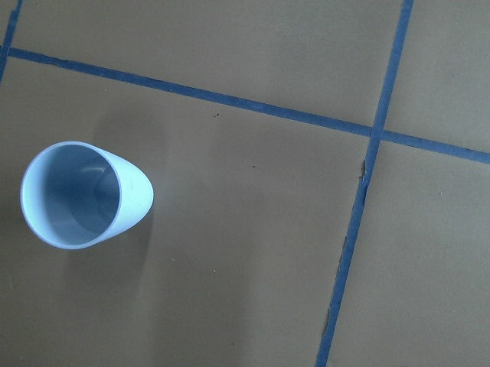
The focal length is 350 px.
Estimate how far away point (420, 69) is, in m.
0.347
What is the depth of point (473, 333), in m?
0.334
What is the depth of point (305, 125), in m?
0.353
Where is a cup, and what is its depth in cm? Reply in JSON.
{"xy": [85, 195], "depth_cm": 33.8}
